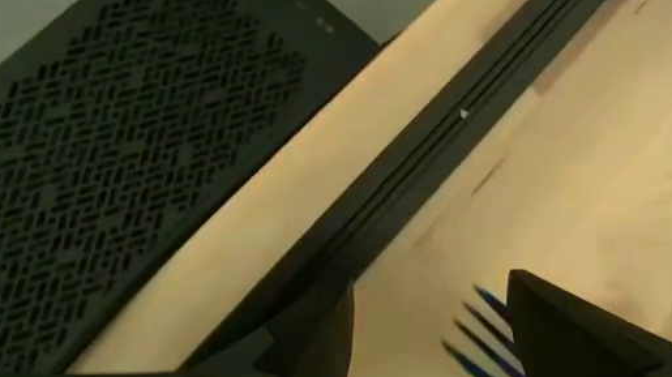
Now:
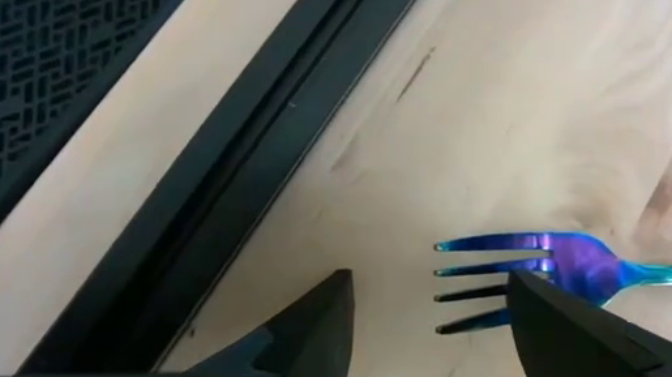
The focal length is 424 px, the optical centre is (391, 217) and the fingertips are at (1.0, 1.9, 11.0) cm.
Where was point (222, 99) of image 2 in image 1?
[344, 192]
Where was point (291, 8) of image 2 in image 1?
[408, 124]
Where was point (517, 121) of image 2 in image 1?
[566, 222]
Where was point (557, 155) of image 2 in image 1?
[598, 253]
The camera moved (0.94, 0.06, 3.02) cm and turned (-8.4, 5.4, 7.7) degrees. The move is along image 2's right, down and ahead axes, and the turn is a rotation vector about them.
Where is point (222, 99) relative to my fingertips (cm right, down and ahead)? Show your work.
In image 1: (344, 192)
Lens distortion: small
With the camera's turn undone = (344, 192) rotated by (8.4, -5.4, -7.7) degrees = (294, 137)
Disparity in x = 294 − 222 = 72 px
Pixels from centre = 294 − 391 = -97 px
Depth = (focal length × move right − pixels from centre × move ahead) ÷ disparity = (424 × 0.94 − (-97) × 3.02) ÷ 72 = (398.56 − (-292.94)) ÷ 72 = 691.5 ÷ 72 = 9.6 cm
Right of the camera = (x − centre x) × depth ÷ focal length = (222 − 391) × 9.6 ÷ 424 = -3.8 cm
Down from the camera = (y − centre y) × depth ÷ focal length = (99 − 217) × 9.6 ÷ 424 = -2.7 cm
Offset = (right, down, depth) − fingertips = (-3.8, -2.7, 9.6) − (1.0, 1.9, 11.0) = (-4.8, -4.6, -1.4) cm
If I closed now, would that point be between the fingertips? no
